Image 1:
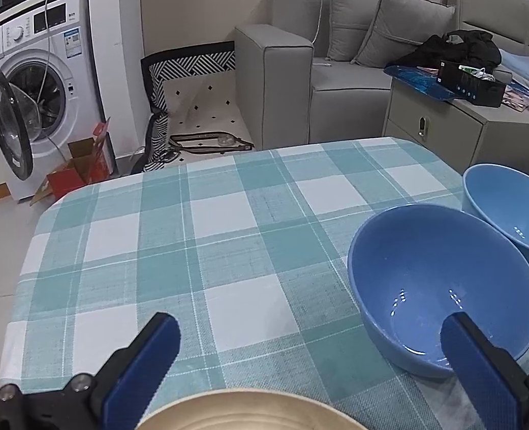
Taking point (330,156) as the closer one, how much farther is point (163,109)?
The depth of point (163,109) exceeds that of point (330,156) by 1203 millimeters.
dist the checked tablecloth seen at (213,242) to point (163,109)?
Measured in 3D, the distance from the checked tablecloth seen at (213,242) to point (163,109) is 1590 millimeters.
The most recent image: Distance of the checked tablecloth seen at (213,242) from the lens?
The camera is separated from the checked tablecloth seen at (213,242) by 357 millimeters.
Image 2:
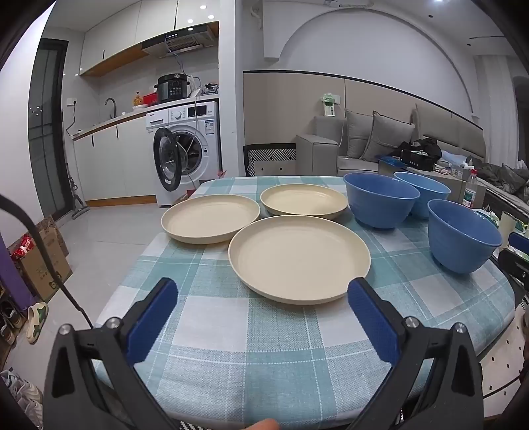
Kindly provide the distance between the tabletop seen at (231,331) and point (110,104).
From the tabletop seen at (231,331) to point (110,104) it is 2927 millimeters.
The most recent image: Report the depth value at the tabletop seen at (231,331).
The distance between the lens and the tabletop seen at (231,331) is 184 millimeters.
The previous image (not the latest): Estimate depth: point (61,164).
The z-distance from the camera to point (61,164) is 1165 millimeters.
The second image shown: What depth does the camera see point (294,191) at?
The camera's distance to point (294,191) comes out to 530 millimeters.
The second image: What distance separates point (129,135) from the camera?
Looking through the camera, point (129,135) is about 1452 millimeters away.
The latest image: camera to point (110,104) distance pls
From the lens, point (110,104) is about 1715 millimeters away.
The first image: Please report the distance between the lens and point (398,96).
The range from the camera to point (398,96) is 893 millimeters.
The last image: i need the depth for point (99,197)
The estimated depth of point (99,197) from the camera is 1748 millimeters.
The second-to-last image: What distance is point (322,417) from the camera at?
Relative to the camera, point (322,417) sits at a depth of 170 millimeters.
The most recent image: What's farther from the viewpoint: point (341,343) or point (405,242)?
Of the pair point (341,343) and point (405,242), the one farther out is point (405,242).
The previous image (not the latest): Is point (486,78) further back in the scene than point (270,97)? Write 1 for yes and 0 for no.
0
